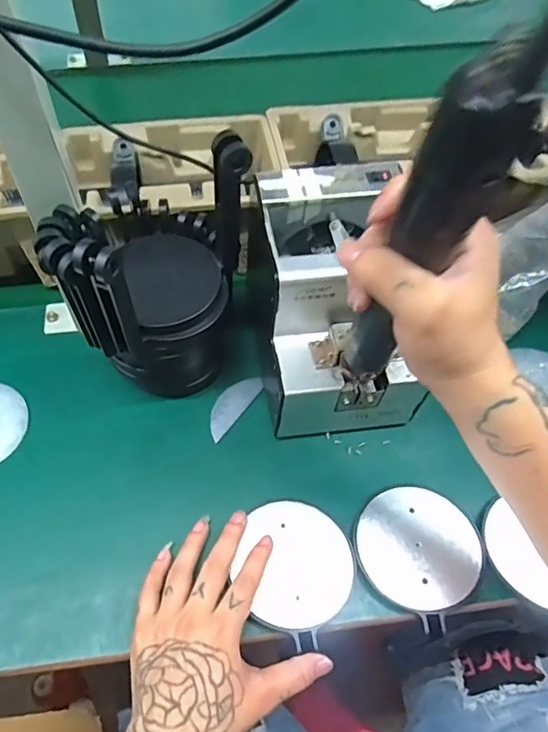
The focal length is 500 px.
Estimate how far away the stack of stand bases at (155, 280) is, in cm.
41.4
